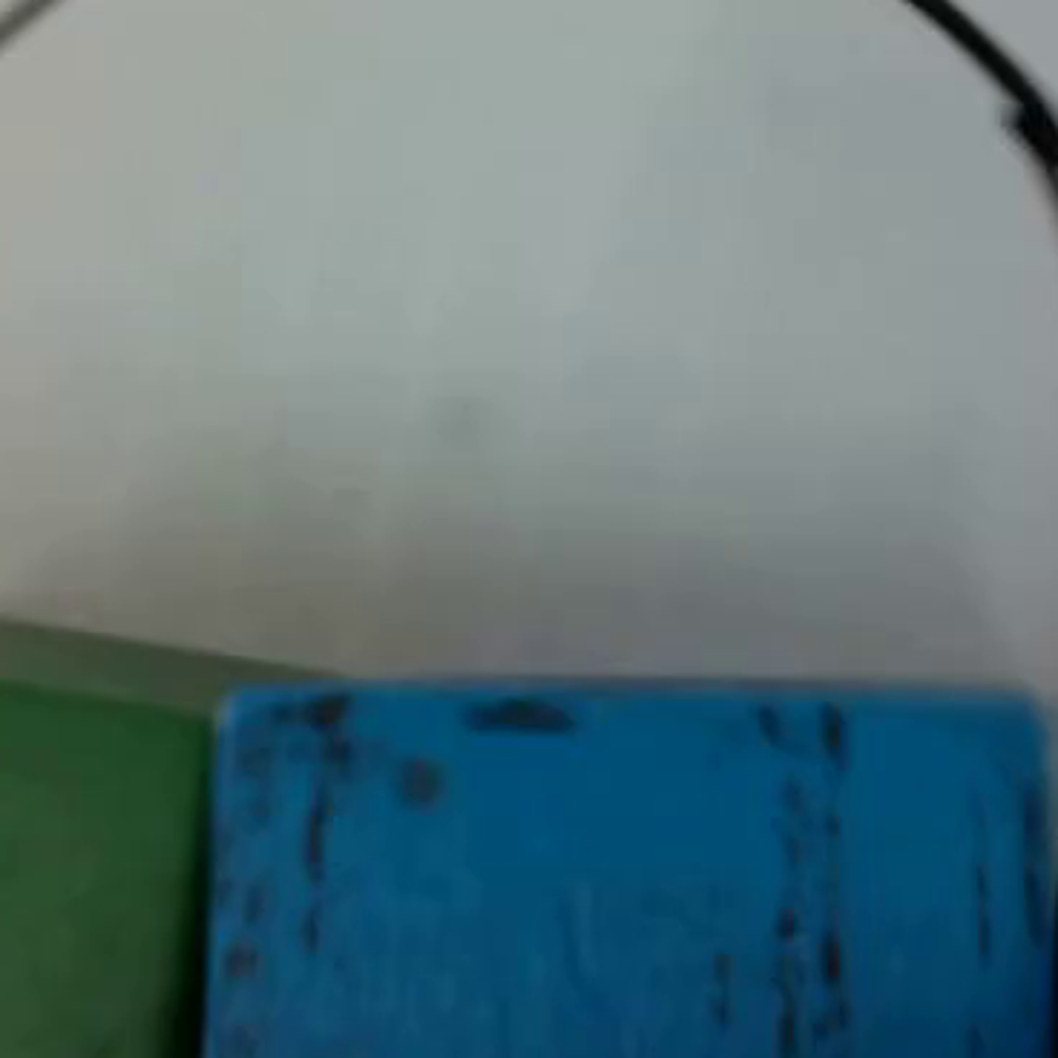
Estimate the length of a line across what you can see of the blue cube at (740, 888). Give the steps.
True size ≈ 5.0 cm
Opposite edges: (214, 888), (1050, 888)
Size in the image = 1050 - 214 = 836 px
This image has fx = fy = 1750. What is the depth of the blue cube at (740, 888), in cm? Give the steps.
Depth = focal length · true size / size in the image = 1750 · 5.0 / 836 = 10.5 cm
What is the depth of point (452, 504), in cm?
16.5
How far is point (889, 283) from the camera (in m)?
0.159
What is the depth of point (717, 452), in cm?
16.0
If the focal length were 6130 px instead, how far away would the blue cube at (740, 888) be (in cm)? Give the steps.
Depth = focal length · true size / size in the image = 6130 · 5.0 / 836 = 36.7 cm
